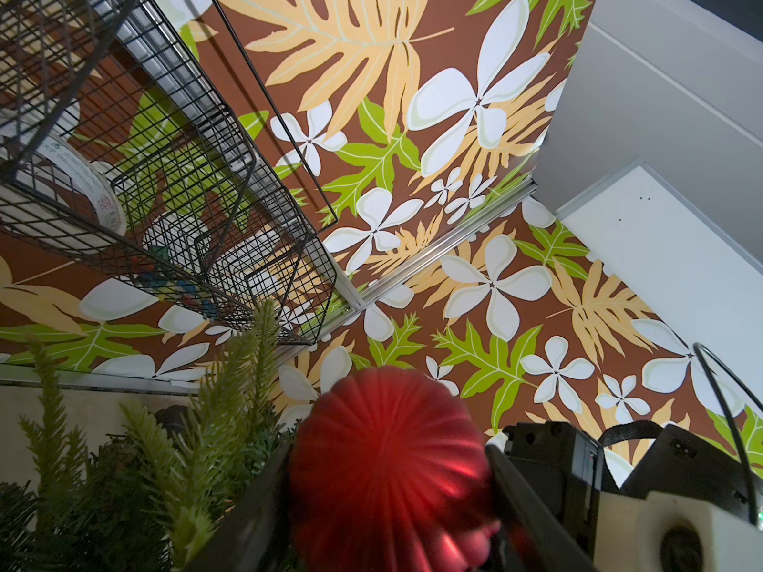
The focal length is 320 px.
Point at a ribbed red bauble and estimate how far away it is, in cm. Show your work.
Location: (388, 465)
Edge pixels: (289, 469), (489, 469)
Apparent size = 489 - 289 = 200 px
Actual size ≈ 4.7 cm
Distance = focal length * actual size / apparent size = 320 * 4.7 / 200 = 7.5 cm
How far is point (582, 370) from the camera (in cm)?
69.5
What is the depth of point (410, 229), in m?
0.72
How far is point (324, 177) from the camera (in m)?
0.46
